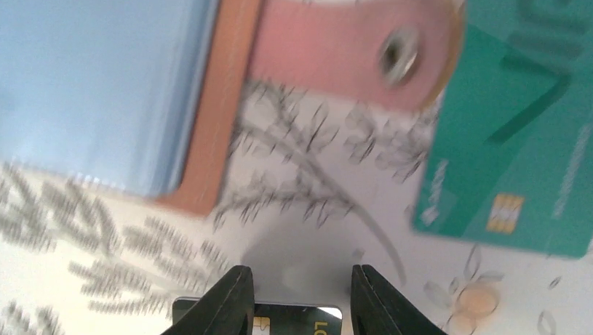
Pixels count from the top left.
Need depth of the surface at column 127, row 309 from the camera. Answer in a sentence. In this image, the depth of the surface at column 127, row 309 is roughly 9.9 cm.
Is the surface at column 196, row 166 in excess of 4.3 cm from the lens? yes
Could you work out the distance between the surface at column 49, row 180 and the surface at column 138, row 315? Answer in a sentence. Measured point to point, the surface at column 49, row 180 and the surface at column 138, row 315 are 5.0 cm apart.
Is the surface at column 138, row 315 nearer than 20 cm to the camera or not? yes
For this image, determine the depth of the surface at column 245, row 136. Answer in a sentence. From the viewpoint of this photo, the surface at column 245, row 136 is 8.8 cm away.
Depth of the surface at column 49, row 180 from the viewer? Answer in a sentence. The surface at column 49, row 180 lies at roughly 9.2 cm from the camera.
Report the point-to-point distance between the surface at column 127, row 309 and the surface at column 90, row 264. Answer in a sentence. The distance of the surface at column 127, row 309 from the surface at column 90, row 264 is about 1.8 cm.
